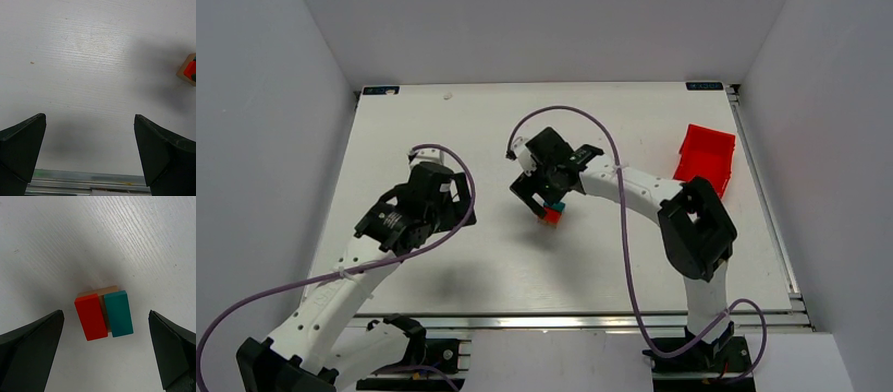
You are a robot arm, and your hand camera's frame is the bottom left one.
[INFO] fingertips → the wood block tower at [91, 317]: 0.031 m
